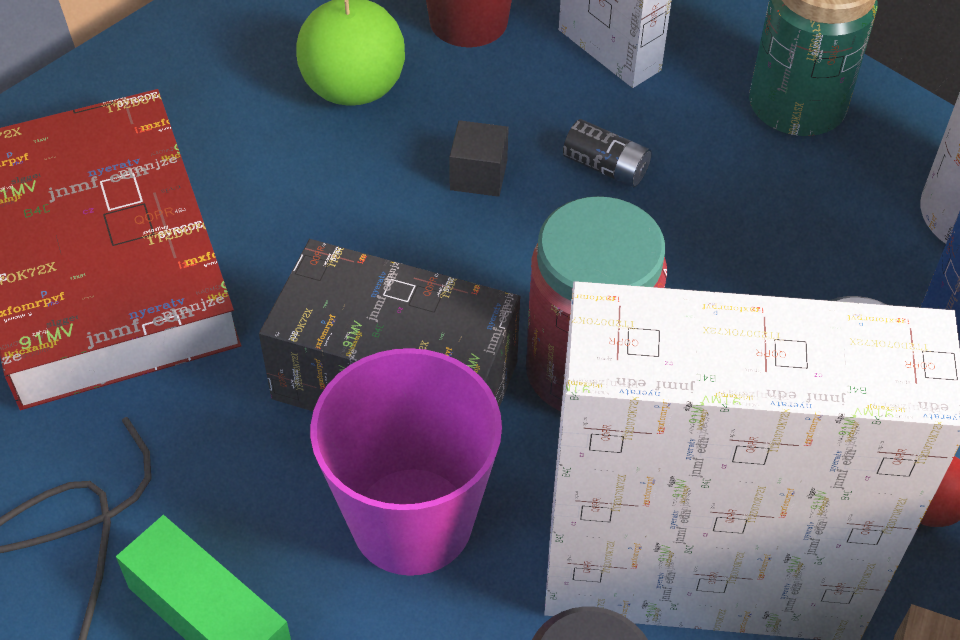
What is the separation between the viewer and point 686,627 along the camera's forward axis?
2.425 ft

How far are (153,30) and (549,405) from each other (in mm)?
405

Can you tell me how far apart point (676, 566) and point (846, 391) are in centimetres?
14.8

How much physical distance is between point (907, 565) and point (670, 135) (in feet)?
1.065

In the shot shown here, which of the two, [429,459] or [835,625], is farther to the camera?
[429,459]

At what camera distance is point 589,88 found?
97.2cm

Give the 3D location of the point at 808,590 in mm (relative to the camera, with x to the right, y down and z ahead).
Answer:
(156, 129, 695)

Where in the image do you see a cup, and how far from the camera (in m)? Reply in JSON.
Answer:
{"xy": [407, 454], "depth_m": 0.781}

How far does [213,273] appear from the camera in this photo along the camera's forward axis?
0.831 m

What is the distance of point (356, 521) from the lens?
27.97 inches

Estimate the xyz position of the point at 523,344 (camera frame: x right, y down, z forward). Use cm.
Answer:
(2.5, 1.4, 84.6)

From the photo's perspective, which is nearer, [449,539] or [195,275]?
[449,539]

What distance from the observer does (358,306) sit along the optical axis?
0.781 m

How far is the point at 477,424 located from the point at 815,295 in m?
0.251

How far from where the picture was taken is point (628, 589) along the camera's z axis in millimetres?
711

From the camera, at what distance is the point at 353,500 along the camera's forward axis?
68.1cm

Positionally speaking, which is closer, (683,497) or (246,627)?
(683,497)

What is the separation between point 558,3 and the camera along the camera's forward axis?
1.022 meters
